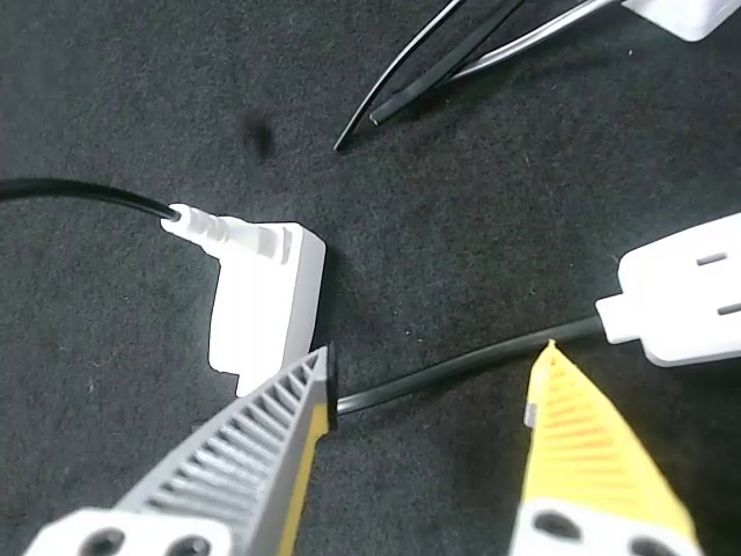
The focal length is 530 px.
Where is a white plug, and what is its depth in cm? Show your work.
Position in the image: (677, 304)
Edges: (668, 236), (668, 365)
Size in pixels = 365 - 236 = 129 px
Real size ≈ 3.0 cm
Depth = focal length * real size / size in pixels = 530 * 3.0 / 129 = 12.3 cm
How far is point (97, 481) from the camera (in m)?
0.19
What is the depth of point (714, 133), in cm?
14.4
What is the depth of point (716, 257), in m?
0.12
